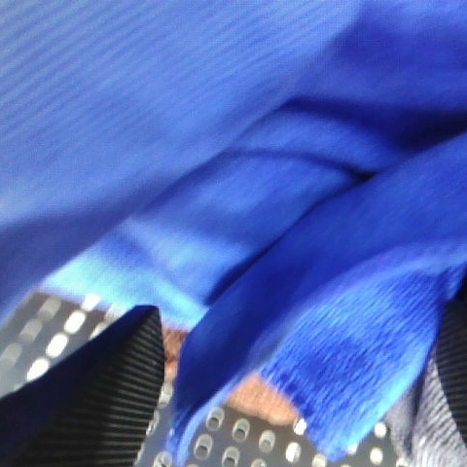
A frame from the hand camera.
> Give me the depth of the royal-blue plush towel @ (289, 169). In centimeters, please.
10.9 cm or so.
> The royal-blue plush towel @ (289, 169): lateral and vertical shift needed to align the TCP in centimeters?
0.2 cm to the left and 4.3 cm up in the gripper frame.
